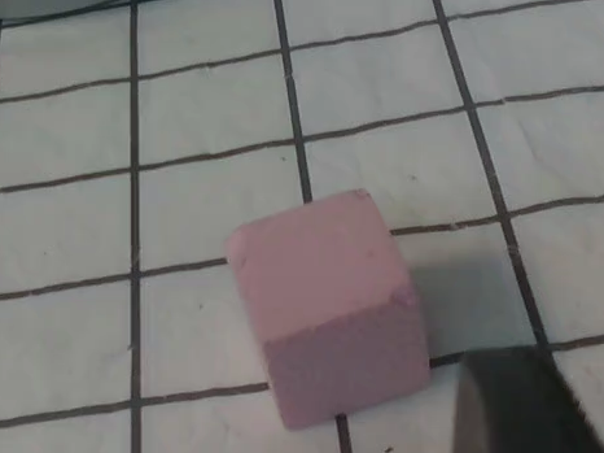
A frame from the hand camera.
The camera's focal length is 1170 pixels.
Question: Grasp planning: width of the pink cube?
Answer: About 35 mm, judging by the image.

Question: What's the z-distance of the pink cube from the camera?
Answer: 244 mm, roughly.

